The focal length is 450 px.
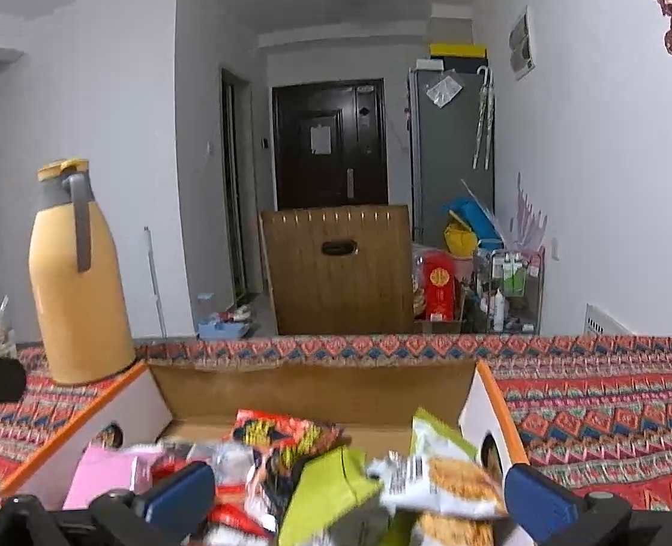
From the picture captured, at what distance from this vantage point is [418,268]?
195.8 centimetres

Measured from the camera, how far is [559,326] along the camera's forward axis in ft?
5.505

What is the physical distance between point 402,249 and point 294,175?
3.840 metres

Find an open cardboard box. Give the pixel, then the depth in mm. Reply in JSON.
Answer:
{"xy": [312, 393], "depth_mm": 398}

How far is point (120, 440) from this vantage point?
339mm

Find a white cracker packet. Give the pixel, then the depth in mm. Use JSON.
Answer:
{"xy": [444, 483], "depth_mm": 208}

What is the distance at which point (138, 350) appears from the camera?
26.08 inches

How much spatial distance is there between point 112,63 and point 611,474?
3275 millimetres

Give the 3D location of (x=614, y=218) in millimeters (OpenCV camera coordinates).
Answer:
(851, -210, 1190)

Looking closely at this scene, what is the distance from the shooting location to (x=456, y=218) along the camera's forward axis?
269.2 centimetres

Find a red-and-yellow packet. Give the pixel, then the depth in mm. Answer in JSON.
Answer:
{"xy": [282, 429], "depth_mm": 361}

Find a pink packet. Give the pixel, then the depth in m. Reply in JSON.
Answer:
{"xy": [99, 474], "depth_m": 0.240}

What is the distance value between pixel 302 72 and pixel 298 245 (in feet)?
13.130

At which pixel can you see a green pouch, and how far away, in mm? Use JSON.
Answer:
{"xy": [327, 492], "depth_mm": 191}

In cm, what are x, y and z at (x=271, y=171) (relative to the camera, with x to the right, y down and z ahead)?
(-70.1, -111.8, 477.5)

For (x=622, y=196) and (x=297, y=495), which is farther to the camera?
(x=622, y=196)

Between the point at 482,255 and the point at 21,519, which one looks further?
the point at 482,255

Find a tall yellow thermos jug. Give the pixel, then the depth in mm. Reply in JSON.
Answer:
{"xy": [75, 282], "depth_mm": 525}

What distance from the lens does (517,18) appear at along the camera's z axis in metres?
1.962

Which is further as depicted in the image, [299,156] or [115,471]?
[299,156]

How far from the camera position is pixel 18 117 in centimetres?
263.9

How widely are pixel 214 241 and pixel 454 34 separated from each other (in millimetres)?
2594

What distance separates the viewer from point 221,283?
11.101 ft
